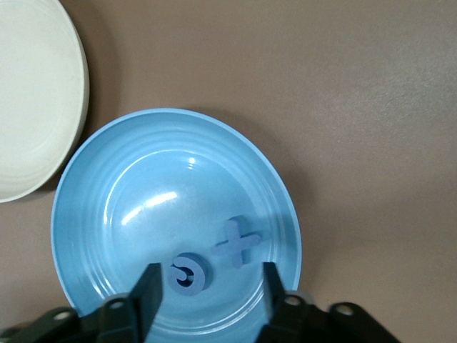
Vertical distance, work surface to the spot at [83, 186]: 0.6 in.
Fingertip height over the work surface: 2.3 in.
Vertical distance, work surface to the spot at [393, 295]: 0.0 in.
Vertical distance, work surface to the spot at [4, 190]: 0.7 in.
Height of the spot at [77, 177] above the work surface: 0.8 in.
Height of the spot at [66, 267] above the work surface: 0.9 in.
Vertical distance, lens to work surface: 8.3 in.
